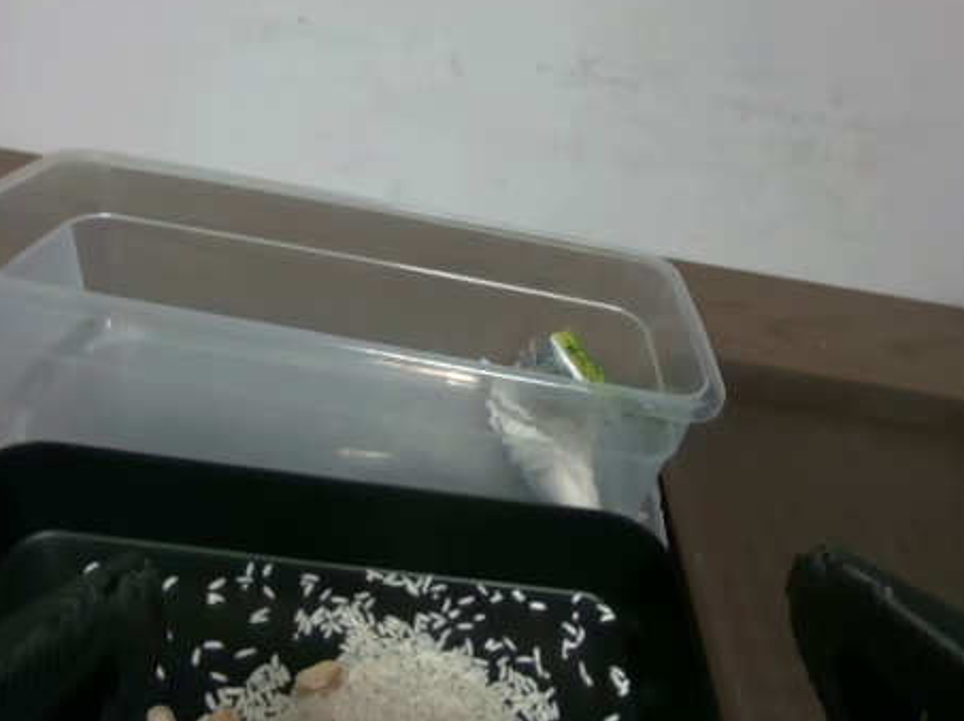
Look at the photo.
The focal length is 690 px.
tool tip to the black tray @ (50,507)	24cm
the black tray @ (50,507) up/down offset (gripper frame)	down: 10cm
